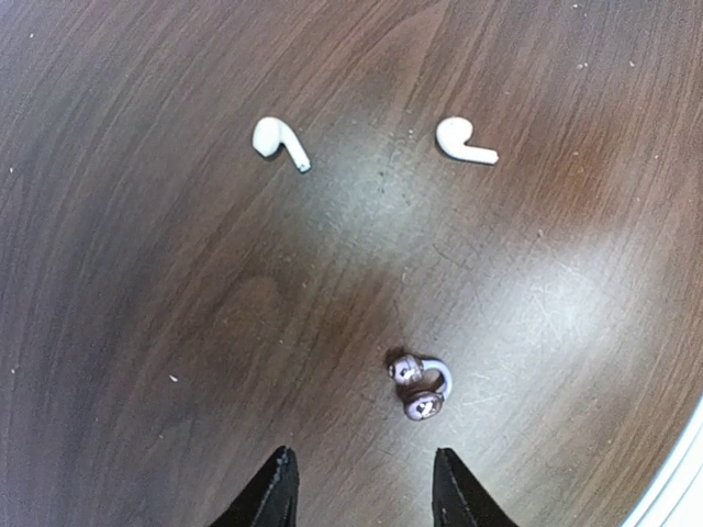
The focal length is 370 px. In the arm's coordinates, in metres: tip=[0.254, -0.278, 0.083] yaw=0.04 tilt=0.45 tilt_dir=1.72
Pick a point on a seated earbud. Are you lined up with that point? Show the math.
Seated earbud: at (409, 368)
Where the gripper would land: (373, 391)
Gap right in the image ≈ 0.017 m
Gap up in the image ≈ 0.012 m
Image right, in the arm's axes = (cos(yaw), sin(yaw)) = (cos(0.04), sin(0.04)) = (0.999, 0.040)
Image up, in the arm's axes = (-sin(yaw), cos(yaw)) = (-0.040, 0.999)
Move = gap right × image right + gap up × image up = 0.017 × (0.999, 0.040) + 0.012 × (-0.040, 0.999) = (0.017, 0.013) m
Target = tip + move = (0.254, -0.278) + (0.017, 0.013) = (0.271, -0.265) m
Length of the move = √(0.017² + 0.013²) = 0.021 m
Lined up (within 0.02 m)? 0.021 ≥ 0.02, so no
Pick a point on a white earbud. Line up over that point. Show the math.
White earbud: at (271, 132)
Where the gripper would land: (373, 391)
Gap right in the image ≈ -0.046 m
Gap up in the image ≈ 0.120 m
Image right, in the arm's axes = (cos(yaw), sin(yaw)) = (cos(0.04), sin(0.04)) = (0.999, 0.040)
Image up, in the arm's axes = (-sin(yaw), cos(yaw)) = (-0.040, 0.999)
Move = gap right × image right + gap up × image up = -0.046 × (0.999, 0.040) + 0.120 × (-0.040, 0.999) = (-0.051, 0.118) m
Target = tip + move = (0.254, -0.278) + (-0.051, 0.118) = (0.203, -0.160) m
Length of the move = √((-0.051)² + 0.118²) = 0.129 m
Lined up already (within 0.02 m)? 0.129 ≥ 0.02, so no
